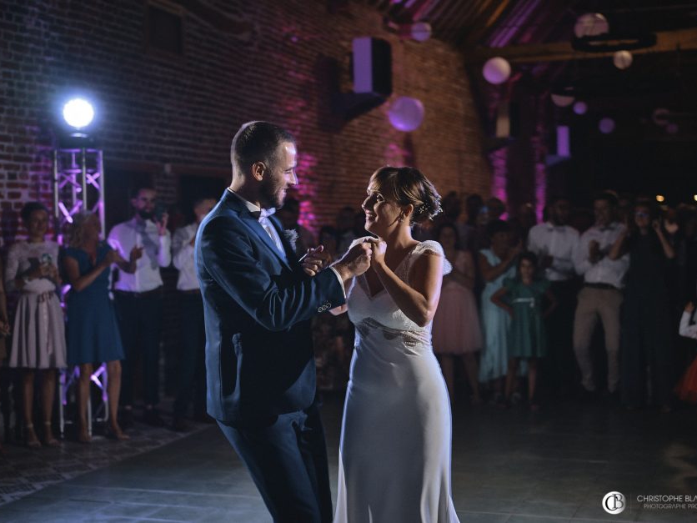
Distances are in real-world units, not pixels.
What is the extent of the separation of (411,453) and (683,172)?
23883mm

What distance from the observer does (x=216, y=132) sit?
910cm

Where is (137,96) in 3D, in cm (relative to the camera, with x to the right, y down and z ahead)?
(-182, -142, 790)

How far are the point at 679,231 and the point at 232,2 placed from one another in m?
4.89

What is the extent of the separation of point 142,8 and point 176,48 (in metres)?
0.62

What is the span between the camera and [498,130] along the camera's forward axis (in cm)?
1687

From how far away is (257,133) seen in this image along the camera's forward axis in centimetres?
253

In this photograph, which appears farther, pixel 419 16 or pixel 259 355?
pixel 419 16

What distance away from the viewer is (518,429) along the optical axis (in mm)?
6254

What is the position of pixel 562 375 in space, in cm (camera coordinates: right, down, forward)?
(178, 95, 762)

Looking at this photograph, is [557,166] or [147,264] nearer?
[147,264]

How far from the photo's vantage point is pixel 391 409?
9.73 feet

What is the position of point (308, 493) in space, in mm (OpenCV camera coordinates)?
(-113, 646, 2548)

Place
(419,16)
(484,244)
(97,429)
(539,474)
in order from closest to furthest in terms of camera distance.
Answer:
(539,474) < (97,429) < (484,244) < (419,16)

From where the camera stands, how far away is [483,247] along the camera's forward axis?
8.13 meters

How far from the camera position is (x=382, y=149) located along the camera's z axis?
13021 millimetres

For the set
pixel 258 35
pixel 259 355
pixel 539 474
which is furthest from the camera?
pixel 258 35

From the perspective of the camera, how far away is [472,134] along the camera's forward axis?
16642mm

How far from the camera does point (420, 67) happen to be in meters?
14.3

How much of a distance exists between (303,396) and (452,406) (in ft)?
15.8

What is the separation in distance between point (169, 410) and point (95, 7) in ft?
10.8

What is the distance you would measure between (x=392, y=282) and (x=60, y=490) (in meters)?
2.92

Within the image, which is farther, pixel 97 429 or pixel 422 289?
pixel 97 429
